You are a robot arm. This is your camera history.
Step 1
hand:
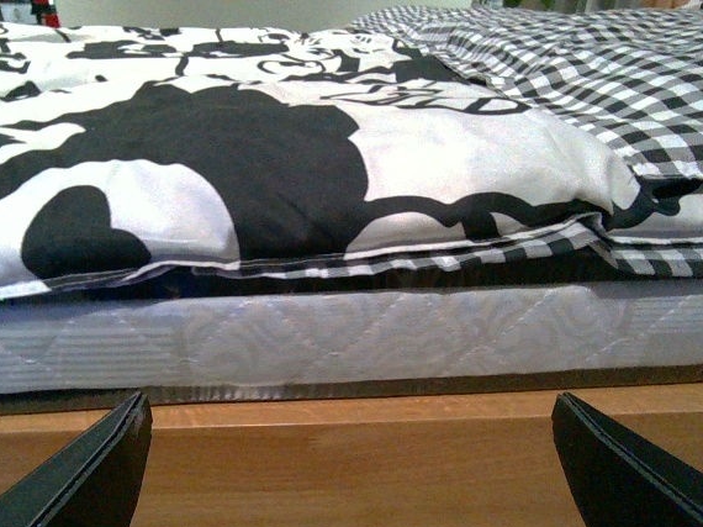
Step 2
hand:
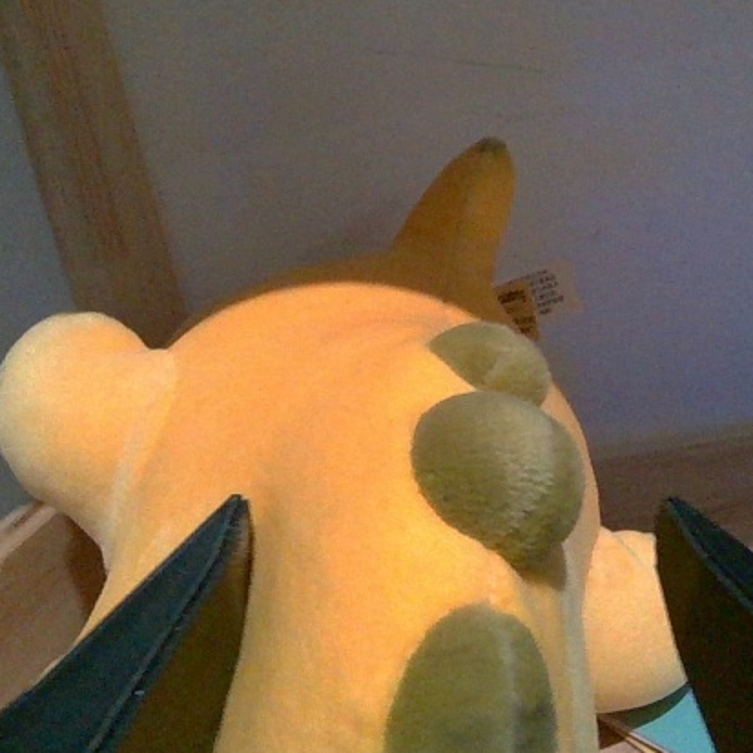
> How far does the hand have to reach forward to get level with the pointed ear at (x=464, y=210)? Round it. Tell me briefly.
Something like 22 cm.
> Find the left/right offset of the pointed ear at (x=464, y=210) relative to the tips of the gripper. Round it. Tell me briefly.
It comes to 2 cm to the right.
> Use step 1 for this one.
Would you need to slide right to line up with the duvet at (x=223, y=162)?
No.
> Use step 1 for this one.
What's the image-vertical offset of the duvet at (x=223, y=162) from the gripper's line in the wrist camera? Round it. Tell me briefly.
You need 1 cm up.
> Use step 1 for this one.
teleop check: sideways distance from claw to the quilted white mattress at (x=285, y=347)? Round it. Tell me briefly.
That's 2 cm to the left.
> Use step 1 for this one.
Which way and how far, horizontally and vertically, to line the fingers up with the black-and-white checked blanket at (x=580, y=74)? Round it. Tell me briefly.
Adjust 21 cm to the right and 3 cm up.
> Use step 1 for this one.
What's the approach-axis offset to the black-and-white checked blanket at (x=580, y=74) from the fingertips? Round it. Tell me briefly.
I'd say 36 cm.
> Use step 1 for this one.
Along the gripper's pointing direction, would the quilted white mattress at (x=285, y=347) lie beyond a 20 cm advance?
No.
